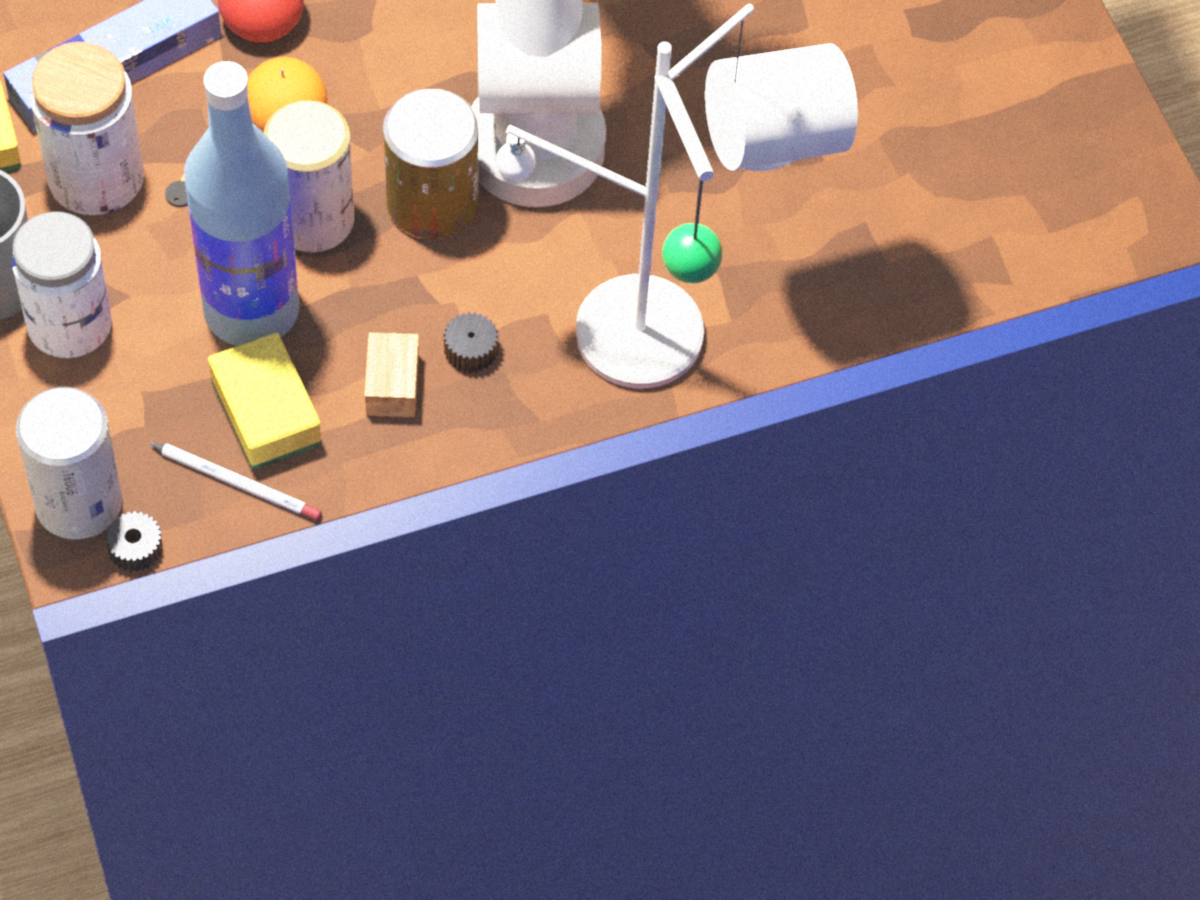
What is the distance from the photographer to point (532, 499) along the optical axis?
5.738ft

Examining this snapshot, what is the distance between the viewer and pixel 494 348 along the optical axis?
2468 millimetres

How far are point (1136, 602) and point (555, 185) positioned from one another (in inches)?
24.16

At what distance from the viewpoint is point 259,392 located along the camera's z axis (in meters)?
2.421

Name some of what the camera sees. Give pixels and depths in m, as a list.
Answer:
- jar (87, 128): 2.433 m
- gear (471, 342): 2.465 m

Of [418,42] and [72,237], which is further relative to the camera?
[418,42]

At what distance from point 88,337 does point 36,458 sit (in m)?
0.185

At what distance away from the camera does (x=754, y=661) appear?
2.051m

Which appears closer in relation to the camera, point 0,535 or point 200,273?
point 200,273

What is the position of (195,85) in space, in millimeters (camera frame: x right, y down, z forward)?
(-332, -300, 2604)

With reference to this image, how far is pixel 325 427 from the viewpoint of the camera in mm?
2449

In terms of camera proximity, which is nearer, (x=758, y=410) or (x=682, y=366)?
(x=758, y=410)

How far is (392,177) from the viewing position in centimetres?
248.4

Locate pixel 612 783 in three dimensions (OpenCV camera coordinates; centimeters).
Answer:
(0.8, 22.6, 214.4)

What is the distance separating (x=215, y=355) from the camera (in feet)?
7.991

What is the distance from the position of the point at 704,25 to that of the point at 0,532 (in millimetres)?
1142

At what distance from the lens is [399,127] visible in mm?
2456

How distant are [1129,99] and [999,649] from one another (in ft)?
2.103
